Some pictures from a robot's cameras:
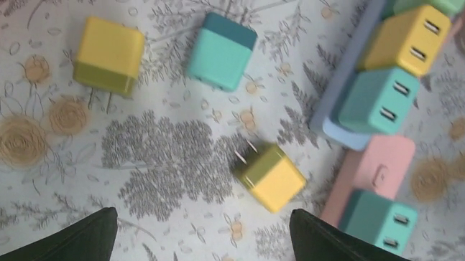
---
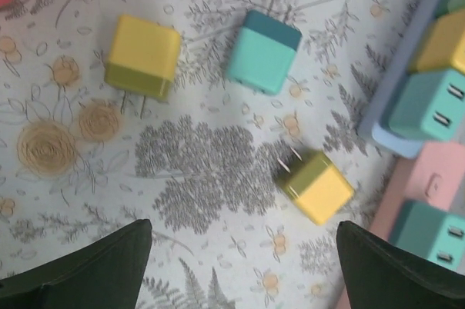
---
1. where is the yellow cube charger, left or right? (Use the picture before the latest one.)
Right
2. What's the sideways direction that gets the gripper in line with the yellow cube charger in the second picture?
Right
